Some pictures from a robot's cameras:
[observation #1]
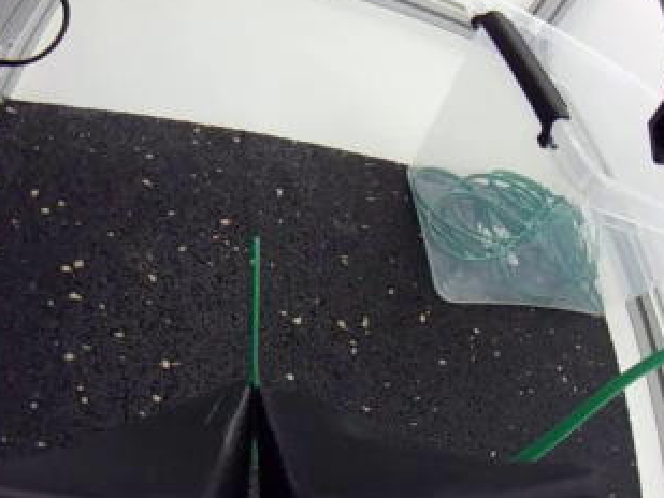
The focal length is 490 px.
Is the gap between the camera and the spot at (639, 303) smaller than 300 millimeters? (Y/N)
N.
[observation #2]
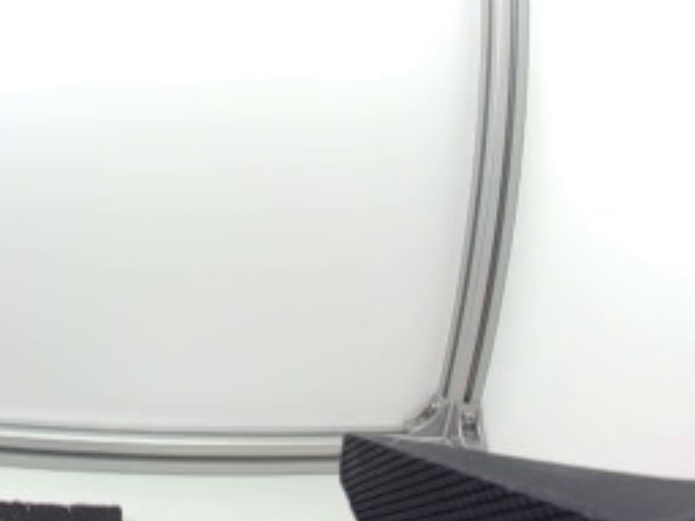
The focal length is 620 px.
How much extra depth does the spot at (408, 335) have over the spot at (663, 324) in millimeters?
243
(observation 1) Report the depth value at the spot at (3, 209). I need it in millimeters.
271
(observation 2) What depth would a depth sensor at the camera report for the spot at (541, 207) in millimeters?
613
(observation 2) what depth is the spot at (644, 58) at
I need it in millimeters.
466
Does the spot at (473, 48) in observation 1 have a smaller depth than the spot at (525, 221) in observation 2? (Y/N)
Y.
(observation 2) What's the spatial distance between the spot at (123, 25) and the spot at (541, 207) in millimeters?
446
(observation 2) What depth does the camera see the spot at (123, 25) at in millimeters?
527
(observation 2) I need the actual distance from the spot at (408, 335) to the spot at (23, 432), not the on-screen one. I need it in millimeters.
427
